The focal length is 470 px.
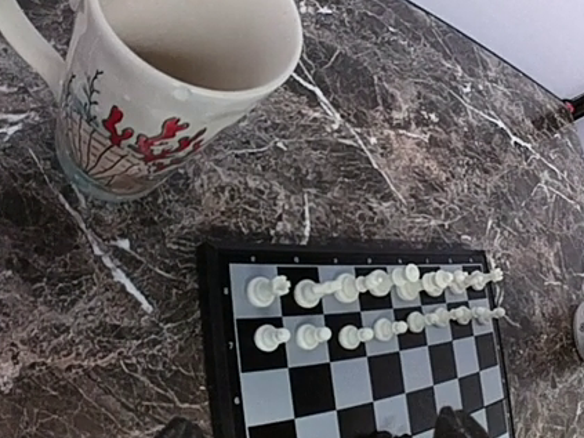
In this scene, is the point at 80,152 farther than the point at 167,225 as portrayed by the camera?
No

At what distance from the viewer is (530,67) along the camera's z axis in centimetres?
71.0

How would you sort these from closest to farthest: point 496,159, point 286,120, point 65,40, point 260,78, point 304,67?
point 260,78
point 65,40
point 286,120
point 304,67
point 496,159

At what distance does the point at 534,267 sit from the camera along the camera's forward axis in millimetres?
504

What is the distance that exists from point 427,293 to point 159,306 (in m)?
0.208

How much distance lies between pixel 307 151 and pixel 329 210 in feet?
0.160

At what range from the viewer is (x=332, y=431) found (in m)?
0.279

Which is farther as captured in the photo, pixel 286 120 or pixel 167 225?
pixel 286 120

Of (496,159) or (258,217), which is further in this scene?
(496,159)

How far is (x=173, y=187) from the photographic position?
290 mm

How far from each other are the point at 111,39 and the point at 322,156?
0.243 metres

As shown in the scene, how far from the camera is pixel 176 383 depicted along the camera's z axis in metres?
0.253

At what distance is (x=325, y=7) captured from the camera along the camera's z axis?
0.435 metres

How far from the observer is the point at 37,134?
0.817ft

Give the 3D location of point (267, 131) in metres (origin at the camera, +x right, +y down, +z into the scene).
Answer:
(-0.018, -0.064, 0.345)

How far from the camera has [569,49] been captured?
65.8 cm

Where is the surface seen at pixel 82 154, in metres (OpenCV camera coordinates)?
(-0.103, -0.030, 0.215)

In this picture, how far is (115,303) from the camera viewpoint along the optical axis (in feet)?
0.817

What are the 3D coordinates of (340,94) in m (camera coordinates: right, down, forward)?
(0.042, -0.109, 0.404)

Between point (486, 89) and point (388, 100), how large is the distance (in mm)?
220

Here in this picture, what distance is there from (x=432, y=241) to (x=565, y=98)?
0.627 metres

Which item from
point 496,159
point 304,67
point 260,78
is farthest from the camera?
point 496,159

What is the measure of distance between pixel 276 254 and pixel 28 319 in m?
0.154
